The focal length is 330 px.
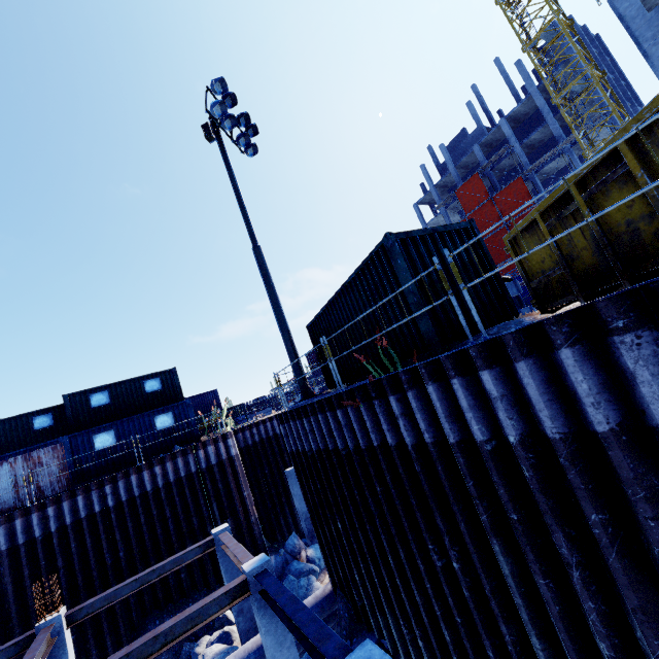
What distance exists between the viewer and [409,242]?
6.74m

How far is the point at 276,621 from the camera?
25.5 ft

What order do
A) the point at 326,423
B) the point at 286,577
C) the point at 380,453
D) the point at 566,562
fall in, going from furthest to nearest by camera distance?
the point at 286,577 > the point at 326,423 > the point at 380,453 > the point at 566,562

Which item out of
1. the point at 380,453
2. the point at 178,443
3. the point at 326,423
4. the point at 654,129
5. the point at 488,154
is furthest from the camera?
the point at 488,154

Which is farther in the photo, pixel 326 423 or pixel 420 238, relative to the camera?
pixel 326 423

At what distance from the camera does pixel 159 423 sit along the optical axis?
18531mm

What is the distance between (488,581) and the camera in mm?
4934

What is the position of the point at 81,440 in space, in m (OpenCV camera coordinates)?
(-12.61, 5.64, 16.78)

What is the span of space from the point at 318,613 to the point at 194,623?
4.32 m

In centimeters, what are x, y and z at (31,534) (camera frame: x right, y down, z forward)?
(-1196, 824, 1322)

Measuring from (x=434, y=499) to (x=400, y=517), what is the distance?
1.48 m

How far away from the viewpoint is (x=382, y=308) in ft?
24.1

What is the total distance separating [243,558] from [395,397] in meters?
7.03

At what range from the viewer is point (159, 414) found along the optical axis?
18.7 m

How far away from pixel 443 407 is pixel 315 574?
13.6 m

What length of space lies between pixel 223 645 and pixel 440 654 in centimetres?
904

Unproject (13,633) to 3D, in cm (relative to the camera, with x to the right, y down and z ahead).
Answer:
(-1161, 1120, 1212)

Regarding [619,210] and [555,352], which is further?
[619,210]

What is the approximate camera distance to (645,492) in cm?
313

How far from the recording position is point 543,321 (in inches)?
140

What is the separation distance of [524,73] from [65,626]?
55.3 meters

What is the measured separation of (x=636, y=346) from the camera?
2957 mm
